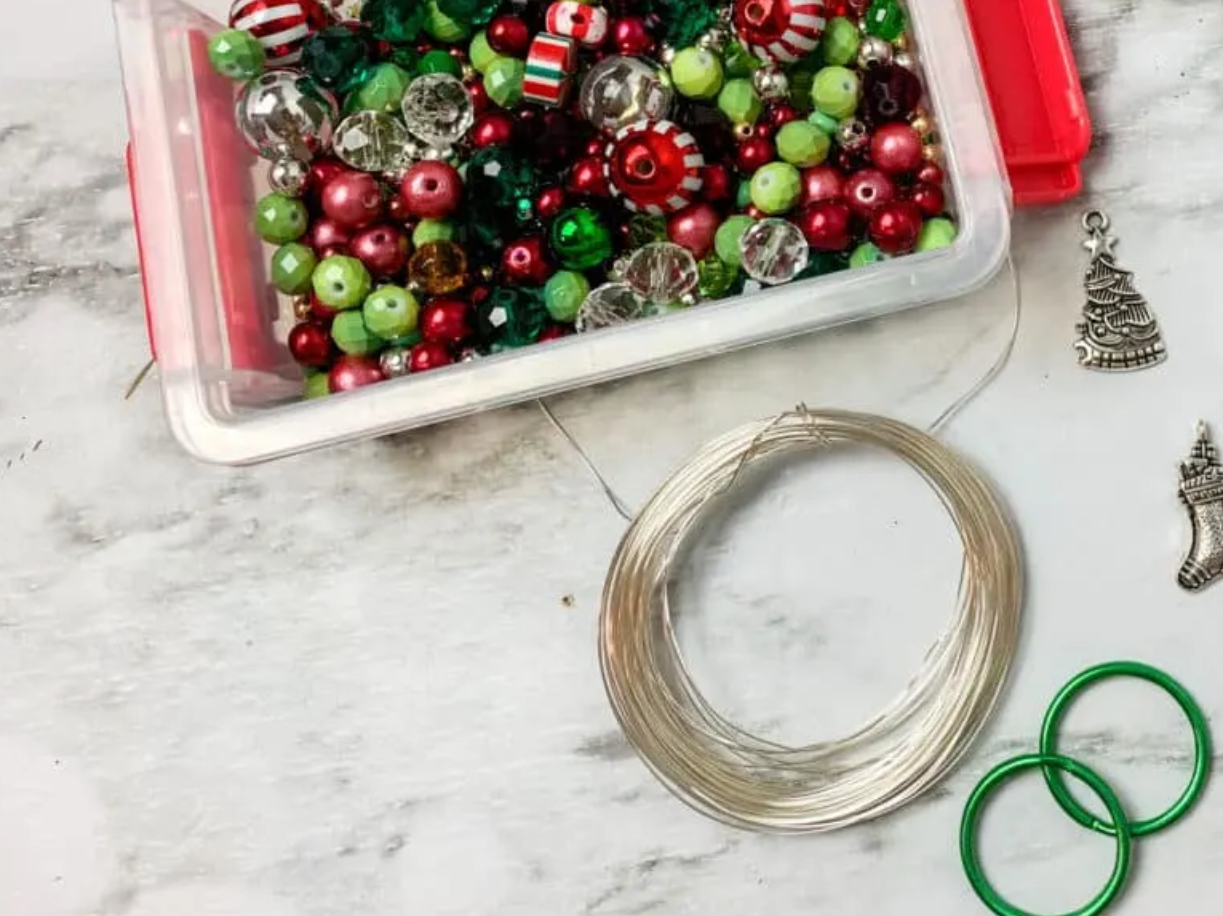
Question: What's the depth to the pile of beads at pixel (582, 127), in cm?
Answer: 34.2 cm

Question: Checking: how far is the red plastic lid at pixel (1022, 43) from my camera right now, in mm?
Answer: 347 mm

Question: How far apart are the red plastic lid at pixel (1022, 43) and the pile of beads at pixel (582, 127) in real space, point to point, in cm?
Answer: 6.8 cm

